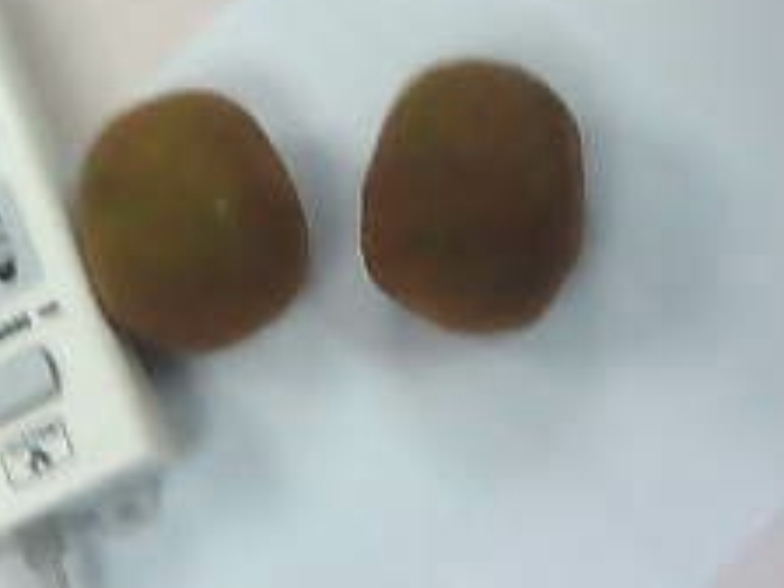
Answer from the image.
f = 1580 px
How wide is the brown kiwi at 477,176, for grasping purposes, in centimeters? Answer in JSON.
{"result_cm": 5.6}
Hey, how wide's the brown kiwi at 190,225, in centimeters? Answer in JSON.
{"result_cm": 5.9}
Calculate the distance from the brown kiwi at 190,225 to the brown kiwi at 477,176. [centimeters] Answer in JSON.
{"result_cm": 7.4}
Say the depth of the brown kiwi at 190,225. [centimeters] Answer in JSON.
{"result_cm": 40.5}
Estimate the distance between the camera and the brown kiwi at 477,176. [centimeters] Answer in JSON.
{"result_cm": 39.4}
